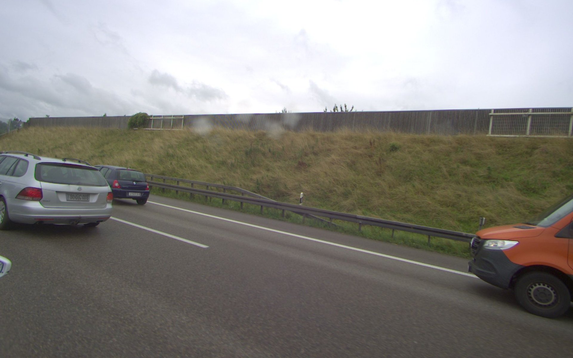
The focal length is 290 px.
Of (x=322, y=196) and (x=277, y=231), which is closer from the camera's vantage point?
(x=277, y=231)

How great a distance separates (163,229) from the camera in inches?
303

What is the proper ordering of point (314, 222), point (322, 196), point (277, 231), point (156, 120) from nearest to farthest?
point (277, 231), point (314, 222), point (322, 196), point (156, 120)

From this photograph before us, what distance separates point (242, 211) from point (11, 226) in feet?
31.2

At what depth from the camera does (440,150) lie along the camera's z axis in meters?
19.3

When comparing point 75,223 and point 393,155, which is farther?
point 393,155

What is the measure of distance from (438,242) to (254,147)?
16.4 metres

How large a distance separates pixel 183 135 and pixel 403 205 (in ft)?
83.4

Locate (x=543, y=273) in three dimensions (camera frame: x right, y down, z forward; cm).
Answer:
(413, 134, 476)

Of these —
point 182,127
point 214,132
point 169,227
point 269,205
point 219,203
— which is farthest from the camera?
point 182,127

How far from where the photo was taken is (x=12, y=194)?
5315mm

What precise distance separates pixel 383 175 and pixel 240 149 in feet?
44.3

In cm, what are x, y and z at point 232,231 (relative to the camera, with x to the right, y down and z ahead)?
(-167, 128, 883)

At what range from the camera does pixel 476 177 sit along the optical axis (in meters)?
16.3

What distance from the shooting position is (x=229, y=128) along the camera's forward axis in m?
32.7

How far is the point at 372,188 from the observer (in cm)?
1708

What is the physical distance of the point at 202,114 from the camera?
3510 cm

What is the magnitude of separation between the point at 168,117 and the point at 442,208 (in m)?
34.6

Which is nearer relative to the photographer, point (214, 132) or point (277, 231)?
point (277, 231)

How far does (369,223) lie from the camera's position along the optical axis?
1195cm

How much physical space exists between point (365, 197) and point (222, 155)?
1319 cm

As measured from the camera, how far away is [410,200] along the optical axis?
15586mm

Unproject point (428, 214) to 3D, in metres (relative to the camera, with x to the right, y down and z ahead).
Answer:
(7.08, 1.32, 14.88)
